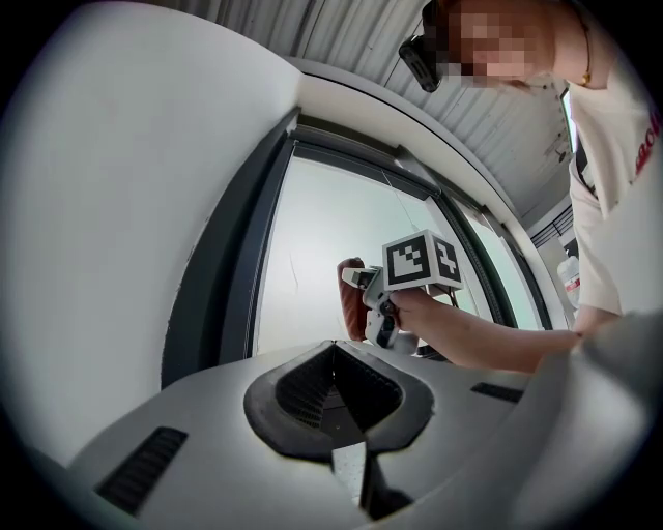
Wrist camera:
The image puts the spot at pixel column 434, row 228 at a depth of 0.705 m.
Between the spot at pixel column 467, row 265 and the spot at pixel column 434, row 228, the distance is 0.248 m.
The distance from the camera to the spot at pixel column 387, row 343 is 0.189 m.
